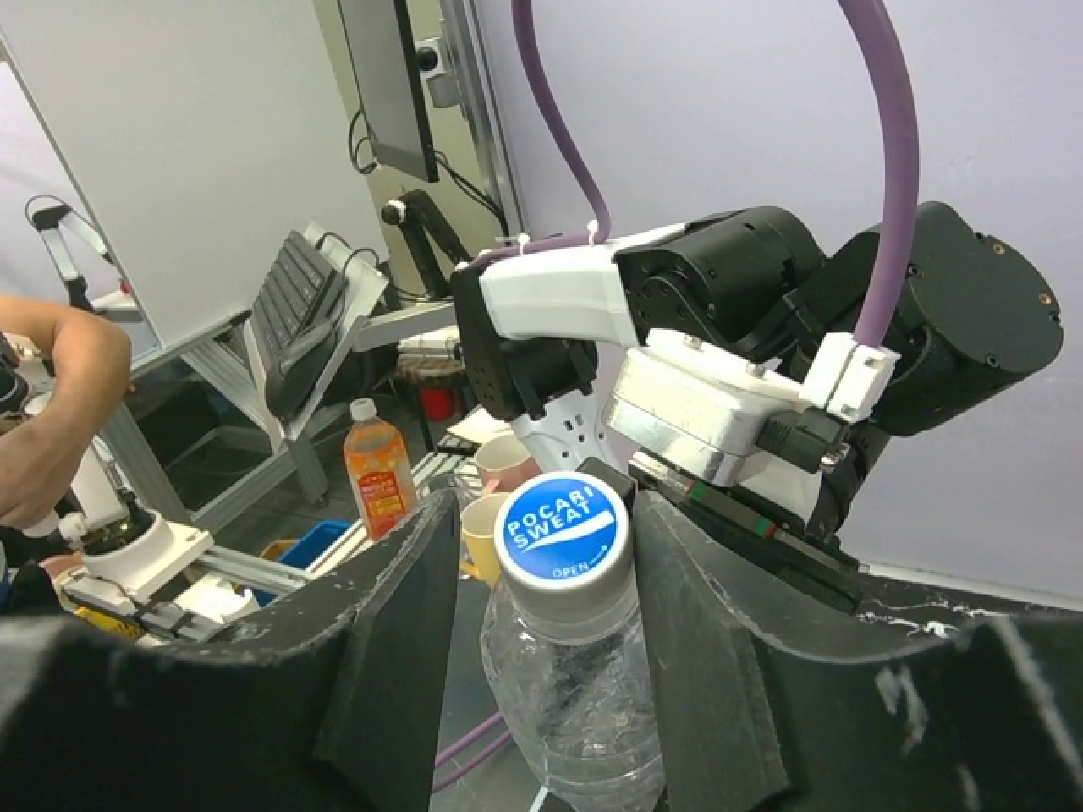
Moving leftward in the image from the bottle at (374,449), is the gripper heading away from or toward the white cap at (562,542)?
A: away from B: toward
-> A
Sliding the bottle at (374,449) straight sideways out of the frame, which way is the longer trip, right or left?
A: right B: left
-> A
Suppose the bottle at (374,449) and the white cap at (562,542) were shifted, keeping their distances from the camera, so it looked straight through both. Which would be in front, the white cap at (562,542) or the bottle at (374,449)?
A: the white cap B: the bottle
-> A
